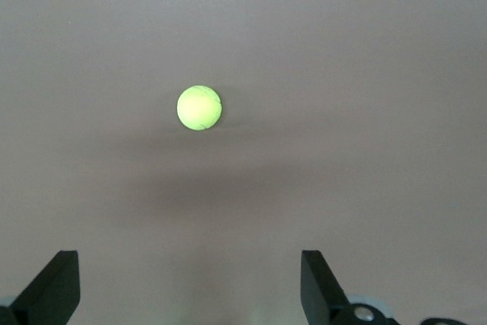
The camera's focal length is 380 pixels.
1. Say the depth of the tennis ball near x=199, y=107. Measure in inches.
21.2
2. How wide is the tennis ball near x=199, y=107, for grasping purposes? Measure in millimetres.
64
